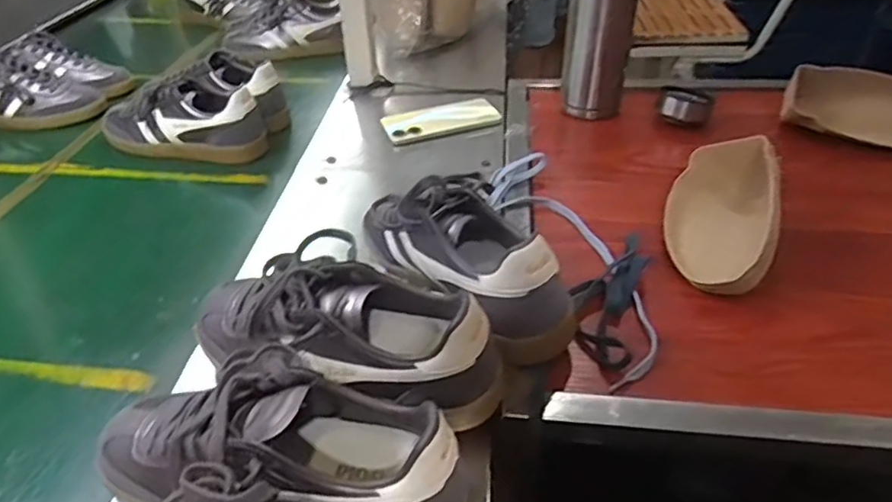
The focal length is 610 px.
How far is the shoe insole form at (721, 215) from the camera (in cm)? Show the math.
Edges: (723, 141), (723, 295)
Real size parallel to the image plane: about 14.1 cm
Size in pixels = 295 - 141 = 154 px
Distance = focal length * real size / size in pixels = 610 * 14.1 / 154 = 55.9 cm
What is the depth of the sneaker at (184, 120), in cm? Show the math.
Edges: (101, 119), (268, 135)
Real size parallel to the image plane: about 25.1 cm
Size in pixels = sqrt((268 - 101)^2 + (135 - 119)^2) = 168 px
Distance = focal length * real size / size in pixels = 610 * 25.1 / 168 = 91.1 cm
